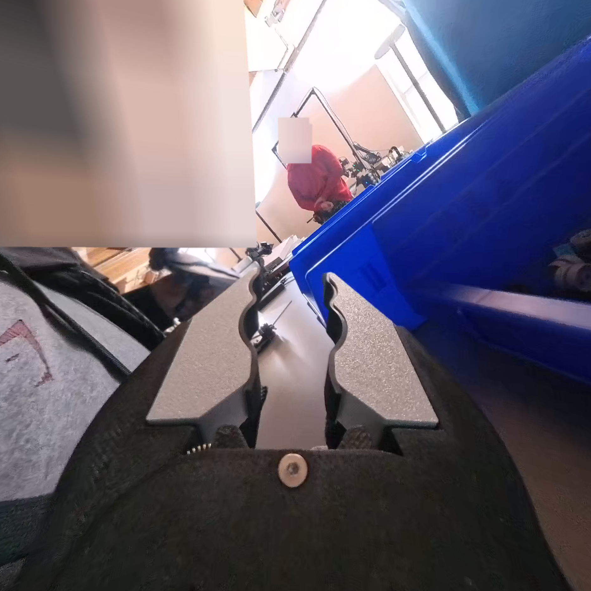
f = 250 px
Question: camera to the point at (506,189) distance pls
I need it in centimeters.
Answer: 18.6

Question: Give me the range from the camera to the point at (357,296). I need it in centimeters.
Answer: 11.2

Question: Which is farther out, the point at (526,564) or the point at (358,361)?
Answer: point at (358,361)

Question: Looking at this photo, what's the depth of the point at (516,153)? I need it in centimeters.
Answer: 18.4

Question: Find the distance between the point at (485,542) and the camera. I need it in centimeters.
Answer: 4.2

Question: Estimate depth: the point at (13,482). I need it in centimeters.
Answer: 12.3

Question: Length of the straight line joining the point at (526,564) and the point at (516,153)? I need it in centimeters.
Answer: 23.7

